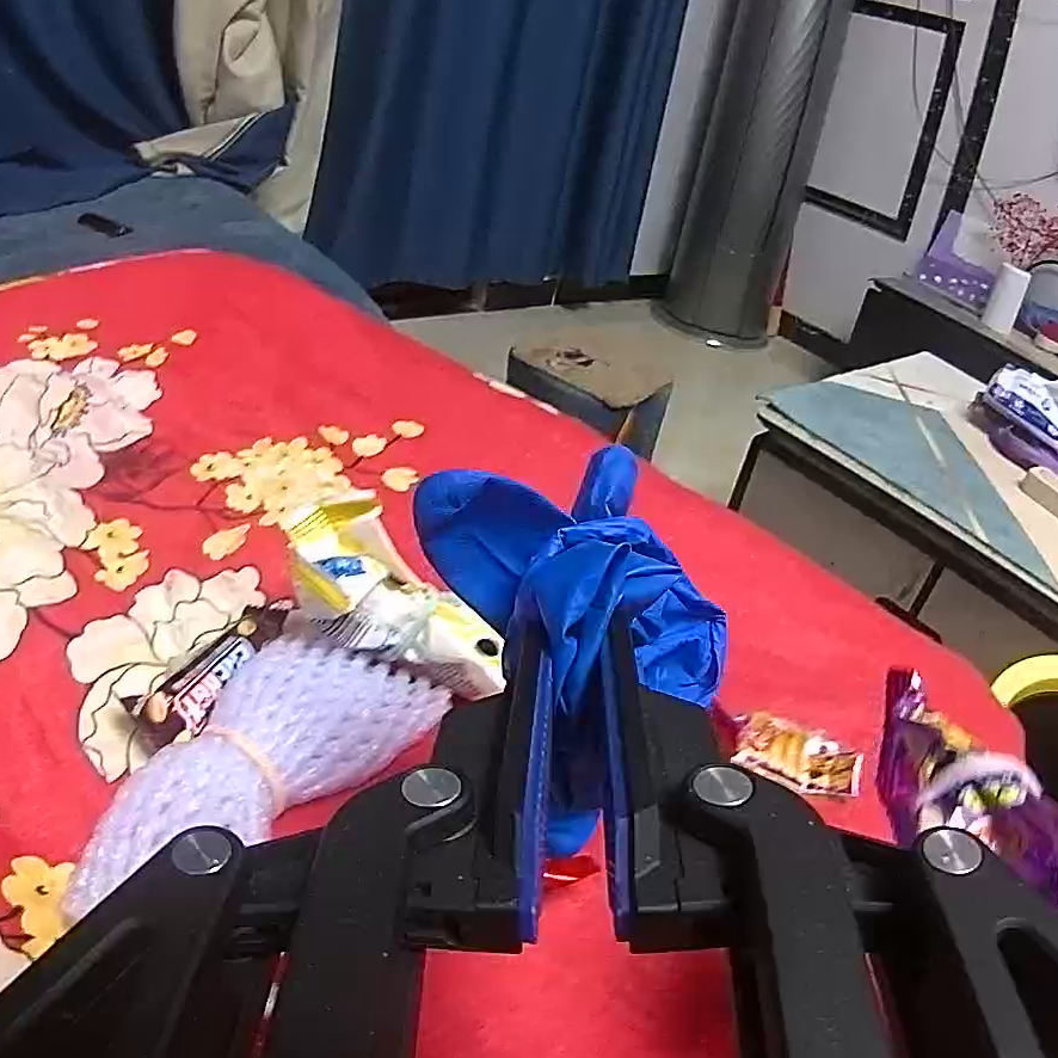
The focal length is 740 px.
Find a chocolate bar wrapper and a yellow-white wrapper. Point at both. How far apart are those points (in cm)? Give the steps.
Chocolate bar wrapper: pixel (204, 687), depth ≈ 21.2 cm
Yellow-white wrapper: pixel (377, 596), depth ≈ 23.2 cm
Gap in the image plane ≈ 6.4 cm
Depth gap = 23.2 − 21.2 = 2.0 cm
Distance = √(gap in the image plane² + depth gap²) = √(6.4² + 2.0²) = 6.7 cm
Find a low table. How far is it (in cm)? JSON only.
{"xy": [927, 453], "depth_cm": 93.0}
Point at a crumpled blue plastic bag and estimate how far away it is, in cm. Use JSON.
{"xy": [569, 572], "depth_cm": 11.7}
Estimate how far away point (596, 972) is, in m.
0.17
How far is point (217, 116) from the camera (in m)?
1.28
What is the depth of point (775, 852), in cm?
6.6
